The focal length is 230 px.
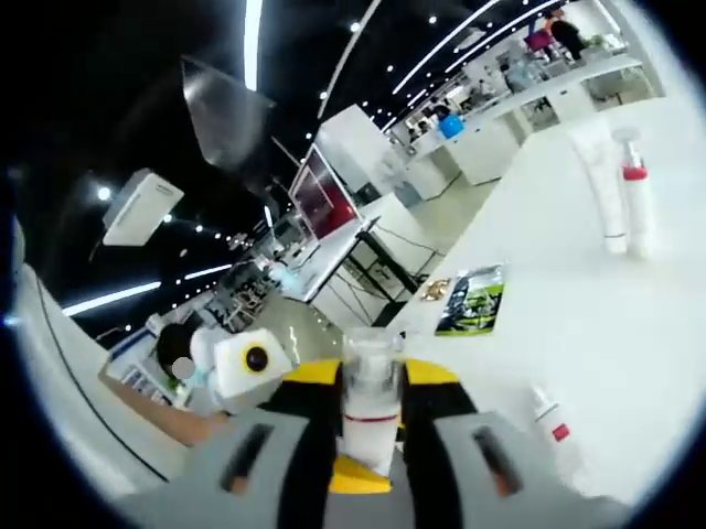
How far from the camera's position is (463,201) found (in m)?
2.832

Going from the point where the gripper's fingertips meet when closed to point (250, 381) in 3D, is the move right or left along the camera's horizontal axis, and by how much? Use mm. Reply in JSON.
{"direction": "left", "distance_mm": 104}

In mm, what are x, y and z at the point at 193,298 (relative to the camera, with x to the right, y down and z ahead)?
(-4116, 941, 4257)

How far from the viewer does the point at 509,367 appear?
0.224 meters

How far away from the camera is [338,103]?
4.033 metres

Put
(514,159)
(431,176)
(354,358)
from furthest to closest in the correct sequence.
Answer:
1. (431,176)
2. (514,159)
3. (354,358)

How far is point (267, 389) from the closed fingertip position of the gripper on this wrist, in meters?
0.111

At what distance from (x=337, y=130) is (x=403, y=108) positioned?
202.4cm

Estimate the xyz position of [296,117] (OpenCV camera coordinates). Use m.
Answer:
(-1.331, -2.608, 3.556)

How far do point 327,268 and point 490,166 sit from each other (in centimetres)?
283.1

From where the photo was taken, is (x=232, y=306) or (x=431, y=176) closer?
(x=431, y=176)

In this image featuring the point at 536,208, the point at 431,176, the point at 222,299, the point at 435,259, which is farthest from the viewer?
the point at 222,299

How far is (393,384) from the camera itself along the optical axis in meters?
0.101

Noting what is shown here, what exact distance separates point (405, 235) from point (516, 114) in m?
2.421

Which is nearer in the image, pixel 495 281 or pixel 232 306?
pixel 495 281

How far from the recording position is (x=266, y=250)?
4752 millimetres

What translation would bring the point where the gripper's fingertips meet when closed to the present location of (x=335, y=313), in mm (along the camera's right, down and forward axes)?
(-287, 418, 1802)

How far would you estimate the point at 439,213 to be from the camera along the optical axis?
3.111 metres

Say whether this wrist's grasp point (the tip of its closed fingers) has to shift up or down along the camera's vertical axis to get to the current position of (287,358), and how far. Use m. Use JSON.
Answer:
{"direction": "down", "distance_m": 0.033}

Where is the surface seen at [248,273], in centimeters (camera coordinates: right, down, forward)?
(-267.0, 34.9, 468.2)

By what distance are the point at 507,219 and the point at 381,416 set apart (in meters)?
0.515

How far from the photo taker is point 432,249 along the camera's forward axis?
228.2 centimetres

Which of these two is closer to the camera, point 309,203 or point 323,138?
point 309,203

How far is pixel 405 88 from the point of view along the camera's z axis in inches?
187.46

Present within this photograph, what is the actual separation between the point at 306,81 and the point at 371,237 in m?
3.440

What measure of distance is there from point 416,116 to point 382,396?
6.220 meters

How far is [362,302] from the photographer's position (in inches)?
78.01
